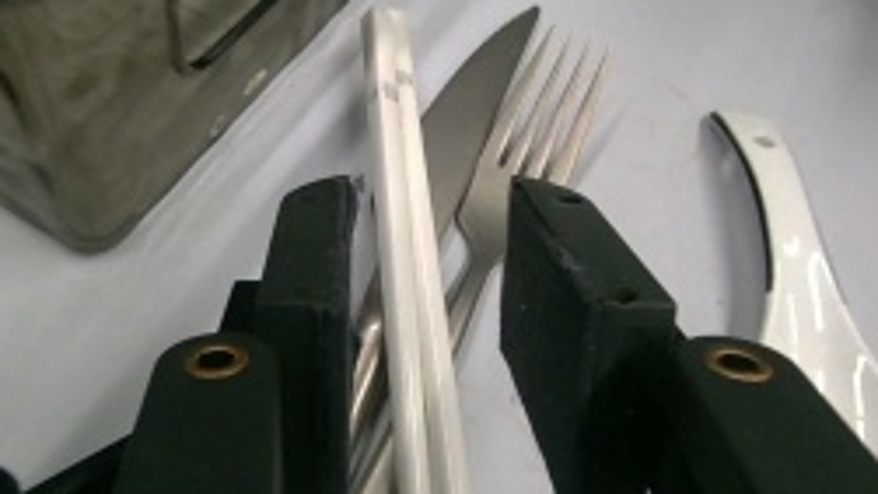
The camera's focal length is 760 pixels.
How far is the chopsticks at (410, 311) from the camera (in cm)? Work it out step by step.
Real span ≈ 1.4 cm
Endpoints: (387, 314), (446, 308)
Apparent span = √((446 − 387)² + (314 − 308)²) = 59 px
Distance from the camera = focal length × real span / apparent span = 760 × 1.4 / 59 = 18.0 cm
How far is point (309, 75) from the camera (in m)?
0.22
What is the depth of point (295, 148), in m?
0.20
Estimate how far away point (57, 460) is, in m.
0.15
